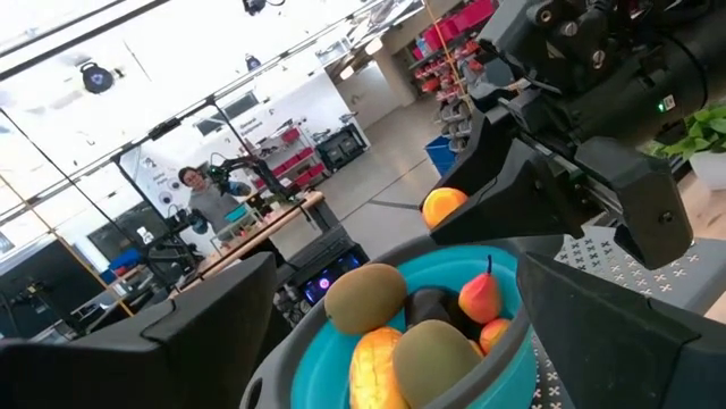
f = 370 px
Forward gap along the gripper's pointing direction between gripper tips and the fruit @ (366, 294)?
0.156 m
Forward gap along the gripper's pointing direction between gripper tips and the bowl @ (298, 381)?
0.121 m
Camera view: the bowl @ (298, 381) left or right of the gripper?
Left
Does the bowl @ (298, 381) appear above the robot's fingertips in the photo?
No
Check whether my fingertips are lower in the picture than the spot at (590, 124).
Yes
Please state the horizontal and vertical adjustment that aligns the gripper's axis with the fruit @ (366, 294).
0.010 m left, 0.110 m down
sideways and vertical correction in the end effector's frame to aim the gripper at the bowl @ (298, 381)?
0.062 m left, 0.164 m down
